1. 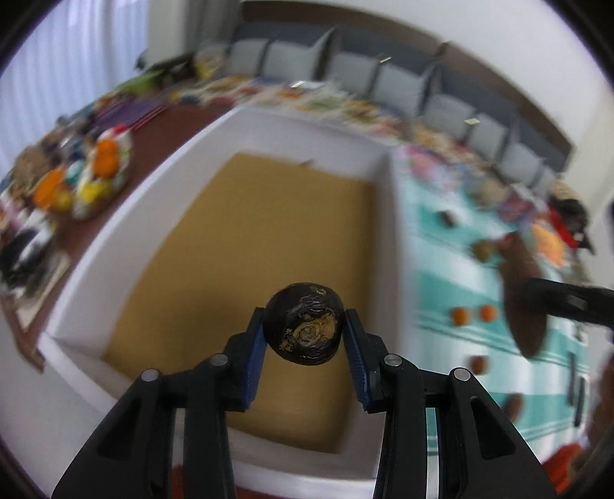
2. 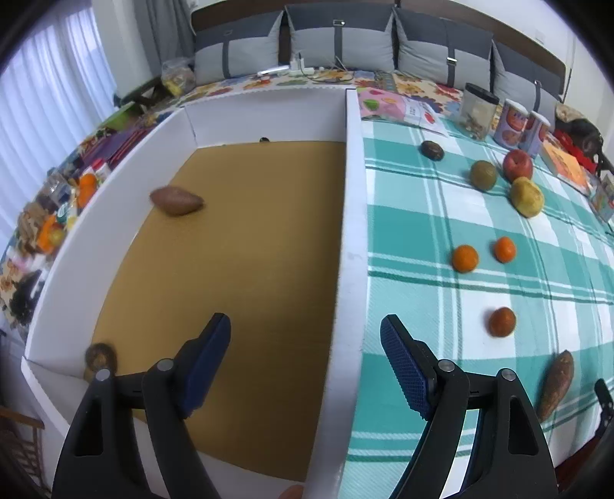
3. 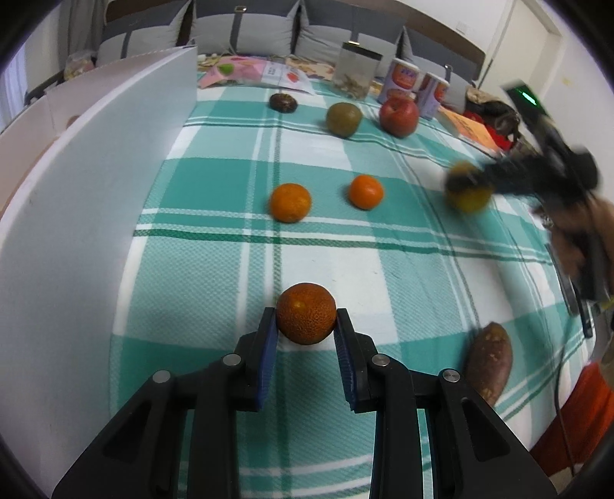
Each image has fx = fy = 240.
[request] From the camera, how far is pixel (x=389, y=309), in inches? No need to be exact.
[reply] I'd say 6 inches.
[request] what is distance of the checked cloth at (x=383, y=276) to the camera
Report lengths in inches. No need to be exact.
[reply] The camera is 7 inches from the checked cloth at (x=383, y=276).
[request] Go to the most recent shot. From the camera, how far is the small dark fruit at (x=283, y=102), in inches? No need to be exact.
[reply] Somewhere near 11 inches.
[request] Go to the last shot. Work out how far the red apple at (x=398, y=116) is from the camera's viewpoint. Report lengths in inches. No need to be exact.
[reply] Approximately 11 inches.
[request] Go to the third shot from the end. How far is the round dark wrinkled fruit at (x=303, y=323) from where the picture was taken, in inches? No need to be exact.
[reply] Estimated at 4 inches.
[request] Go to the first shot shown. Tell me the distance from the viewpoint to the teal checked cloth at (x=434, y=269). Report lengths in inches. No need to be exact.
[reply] Depth: 14 inches.
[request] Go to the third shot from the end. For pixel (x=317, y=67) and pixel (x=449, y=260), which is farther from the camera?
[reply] Pixel (x=317, y=67) lies farther out.
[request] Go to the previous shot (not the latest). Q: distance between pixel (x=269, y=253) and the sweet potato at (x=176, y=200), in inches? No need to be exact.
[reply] 6 inches
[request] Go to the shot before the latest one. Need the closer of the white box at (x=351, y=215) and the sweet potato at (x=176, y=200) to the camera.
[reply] The white box is the nearer one.
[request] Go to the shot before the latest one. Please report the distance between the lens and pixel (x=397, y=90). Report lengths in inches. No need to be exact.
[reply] 29 inches.
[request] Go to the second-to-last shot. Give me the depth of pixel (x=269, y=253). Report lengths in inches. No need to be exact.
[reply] The camera is 10 inches from pixel (x=269, y=253).
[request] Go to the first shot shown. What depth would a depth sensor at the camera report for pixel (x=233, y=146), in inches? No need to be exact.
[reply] Its depth is about 15 inches.
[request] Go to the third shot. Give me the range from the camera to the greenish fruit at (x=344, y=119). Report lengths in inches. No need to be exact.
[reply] 10 inches, roughly.
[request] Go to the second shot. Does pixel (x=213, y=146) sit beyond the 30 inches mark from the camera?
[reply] nope
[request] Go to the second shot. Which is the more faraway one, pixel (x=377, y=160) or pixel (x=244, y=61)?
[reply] Pixel (x=244, y=61) is further away.
